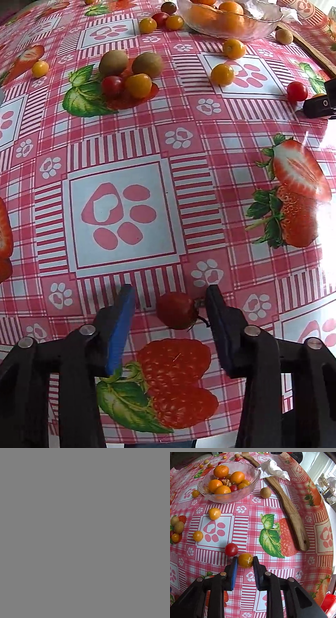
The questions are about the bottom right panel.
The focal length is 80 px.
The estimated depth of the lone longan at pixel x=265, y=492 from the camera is 14.3 cm.
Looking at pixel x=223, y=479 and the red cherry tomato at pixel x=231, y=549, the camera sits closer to the red cherry tomato at pixel x=231, y=549.
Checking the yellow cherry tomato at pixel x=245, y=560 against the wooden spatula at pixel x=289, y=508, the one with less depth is the yellow cherry tomato.
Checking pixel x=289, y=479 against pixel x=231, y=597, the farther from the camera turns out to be pixel x=289, y=479.
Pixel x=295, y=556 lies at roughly 13.5 cm from the camera.
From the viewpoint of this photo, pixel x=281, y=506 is 15.9 cm away.
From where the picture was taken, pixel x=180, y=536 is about 12.6 cm away.
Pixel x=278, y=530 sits 14.4 cm from the camera.
